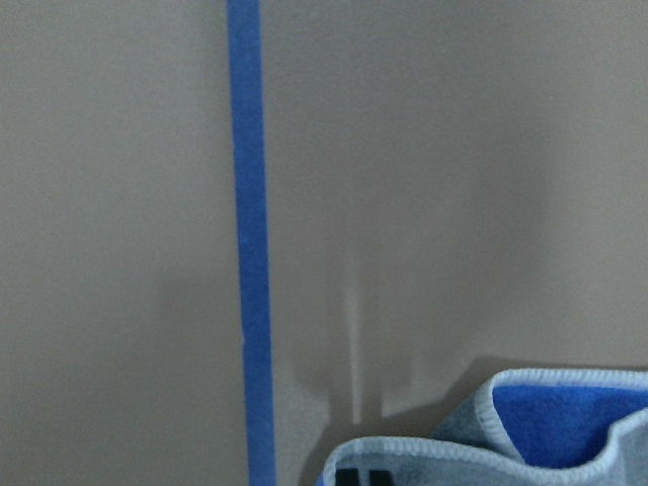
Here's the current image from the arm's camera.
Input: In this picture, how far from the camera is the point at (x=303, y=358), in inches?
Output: 6.7
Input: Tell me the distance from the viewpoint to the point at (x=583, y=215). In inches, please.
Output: 6.4
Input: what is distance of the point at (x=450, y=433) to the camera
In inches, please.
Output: 6.6
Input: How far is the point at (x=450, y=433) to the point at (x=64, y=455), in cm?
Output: 14.2
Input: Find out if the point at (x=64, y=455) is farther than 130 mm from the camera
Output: Yes
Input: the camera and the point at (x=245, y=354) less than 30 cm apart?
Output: Yes
